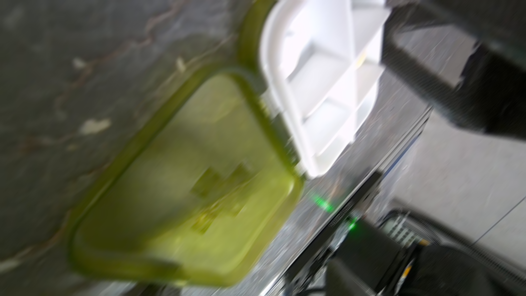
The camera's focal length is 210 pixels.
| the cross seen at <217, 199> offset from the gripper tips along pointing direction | 1.3 cm |
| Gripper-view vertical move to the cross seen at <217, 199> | Up |
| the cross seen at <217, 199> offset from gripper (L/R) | 1.5 cm to the left |
